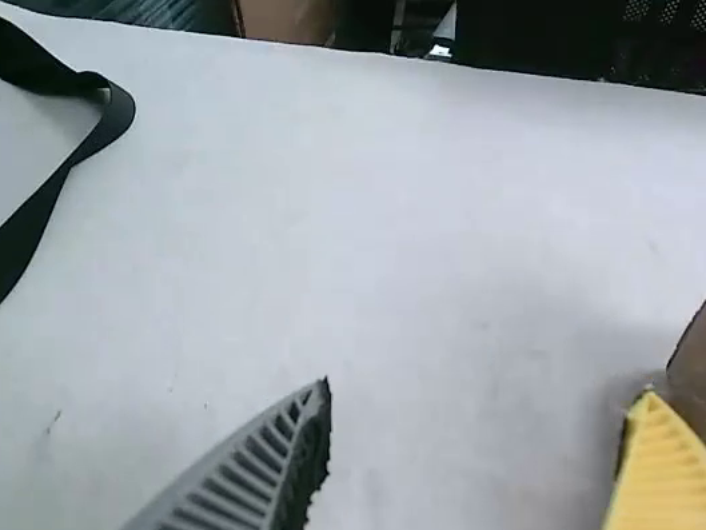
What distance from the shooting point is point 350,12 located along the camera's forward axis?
5.096ft

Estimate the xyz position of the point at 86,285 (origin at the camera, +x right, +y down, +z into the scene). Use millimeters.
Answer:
(-133, 10, 307)

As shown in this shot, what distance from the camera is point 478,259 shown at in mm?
317

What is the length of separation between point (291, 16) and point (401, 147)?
0.88 m

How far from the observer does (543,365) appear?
0.27m

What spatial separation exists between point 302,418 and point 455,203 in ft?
0.84

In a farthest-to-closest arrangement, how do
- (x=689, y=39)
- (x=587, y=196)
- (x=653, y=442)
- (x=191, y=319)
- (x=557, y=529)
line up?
(x=689, y=39), (x=587, y=196), (x=191, y=319), (x=557, y=529), (x=653, y=442)

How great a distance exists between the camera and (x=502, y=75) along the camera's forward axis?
1.476 feet

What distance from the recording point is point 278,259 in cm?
31.9

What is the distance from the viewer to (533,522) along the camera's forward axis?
0.22 m

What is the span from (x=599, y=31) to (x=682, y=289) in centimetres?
38.4

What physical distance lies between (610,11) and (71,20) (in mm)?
489

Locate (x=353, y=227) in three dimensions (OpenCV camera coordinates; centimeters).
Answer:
(0.0, -2.1, 33.6)

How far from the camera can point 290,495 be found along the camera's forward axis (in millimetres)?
97

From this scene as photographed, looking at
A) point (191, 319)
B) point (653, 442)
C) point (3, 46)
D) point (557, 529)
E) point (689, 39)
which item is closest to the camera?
point (653, 442)

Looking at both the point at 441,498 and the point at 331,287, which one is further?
the point at 331,287

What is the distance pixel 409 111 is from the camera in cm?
41.8

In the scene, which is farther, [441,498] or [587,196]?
[587,196]

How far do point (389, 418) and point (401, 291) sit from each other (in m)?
0.07

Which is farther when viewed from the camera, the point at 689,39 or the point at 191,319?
the point at 689,39

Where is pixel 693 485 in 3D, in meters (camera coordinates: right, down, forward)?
(0.054, 0.035, 0.094)

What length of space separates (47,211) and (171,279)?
0.303 feet

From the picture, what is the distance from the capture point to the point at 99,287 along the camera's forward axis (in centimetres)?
30.5
